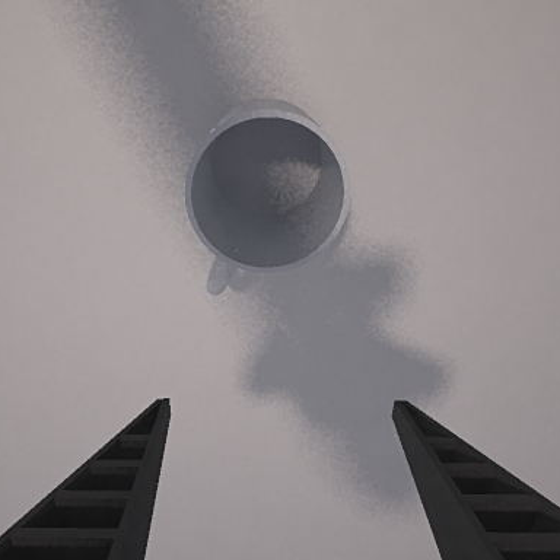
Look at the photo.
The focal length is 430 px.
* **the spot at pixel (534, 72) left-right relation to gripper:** Right
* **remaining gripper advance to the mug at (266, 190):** 0.192 m
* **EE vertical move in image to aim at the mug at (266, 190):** Up
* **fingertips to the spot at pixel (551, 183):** 0.269 m
